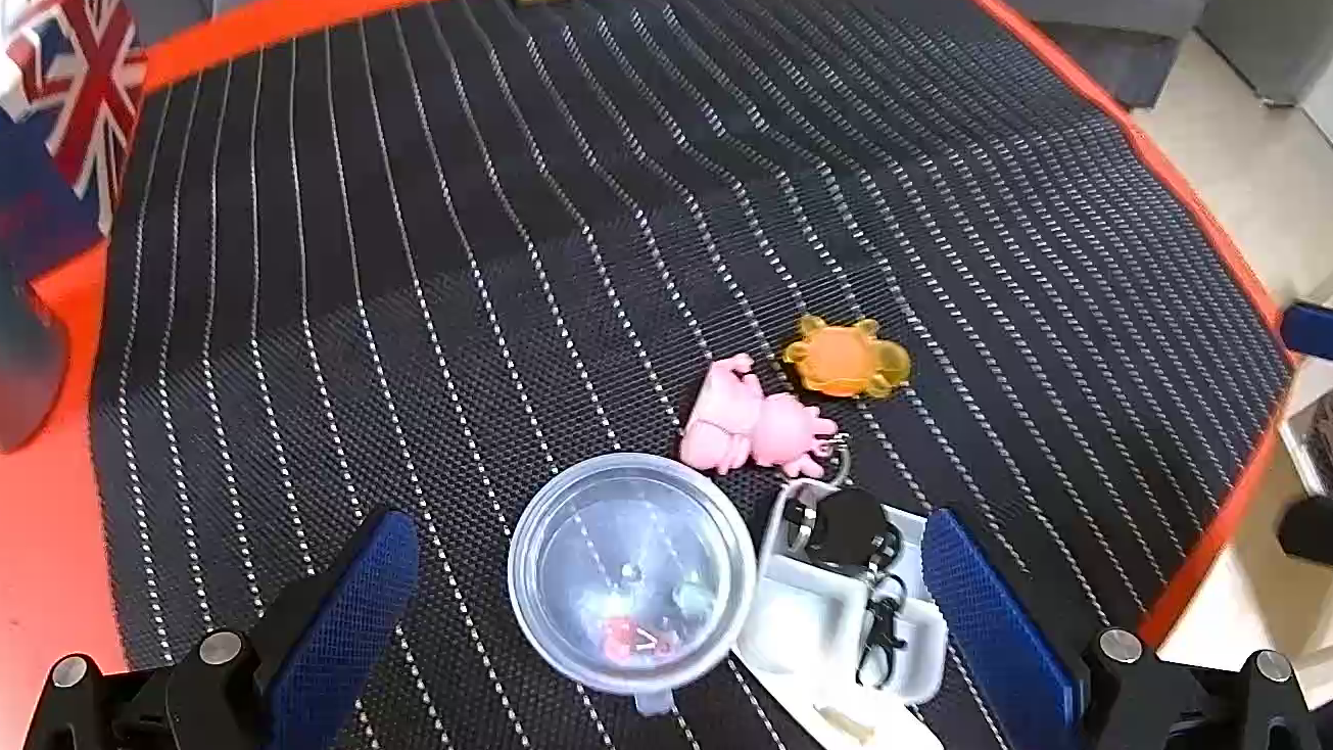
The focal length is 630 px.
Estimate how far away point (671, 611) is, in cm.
14.3
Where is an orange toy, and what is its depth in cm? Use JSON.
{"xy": [842, 362], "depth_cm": 19.7}
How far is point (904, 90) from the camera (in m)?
0.307
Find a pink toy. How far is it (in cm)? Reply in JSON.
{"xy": [733, 422], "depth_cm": 18.0}
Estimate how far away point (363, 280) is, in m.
0.198
